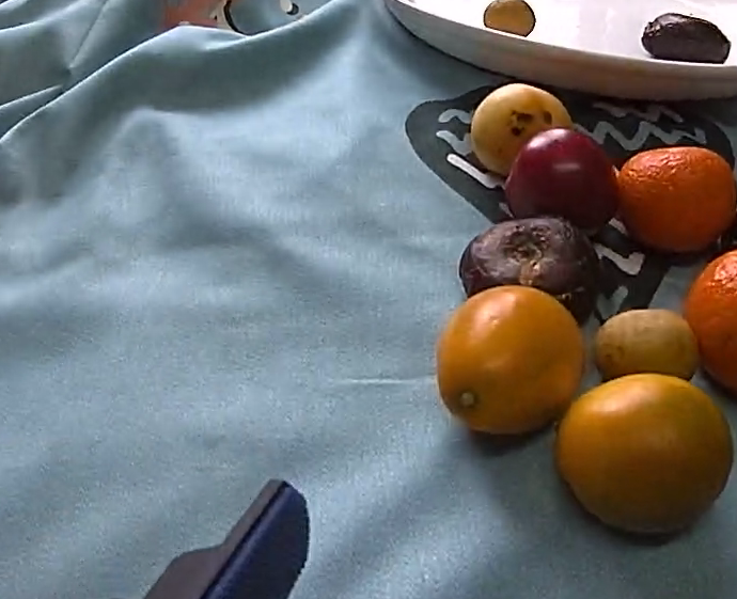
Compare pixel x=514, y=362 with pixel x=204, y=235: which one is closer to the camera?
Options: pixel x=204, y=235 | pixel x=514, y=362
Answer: pixel x=514, y=362
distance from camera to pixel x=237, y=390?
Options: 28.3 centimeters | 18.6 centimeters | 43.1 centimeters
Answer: 18.6 centimeters
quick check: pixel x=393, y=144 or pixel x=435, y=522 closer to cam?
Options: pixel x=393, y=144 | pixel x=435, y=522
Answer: pixel x=435, y=522
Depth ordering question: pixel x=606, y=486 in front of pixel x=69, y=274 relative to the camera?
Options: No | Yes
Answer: Yes
